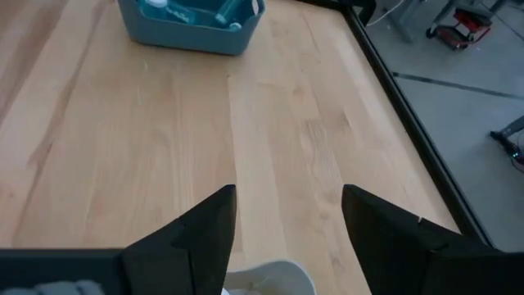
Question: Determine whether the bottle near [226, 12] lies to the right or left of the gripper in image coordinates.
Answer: left

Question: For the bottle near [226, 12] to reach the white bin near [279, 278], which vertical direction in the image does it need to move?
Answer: down

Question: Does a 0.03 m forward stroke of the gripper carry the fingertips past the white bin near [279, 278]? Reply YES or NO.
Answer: NO

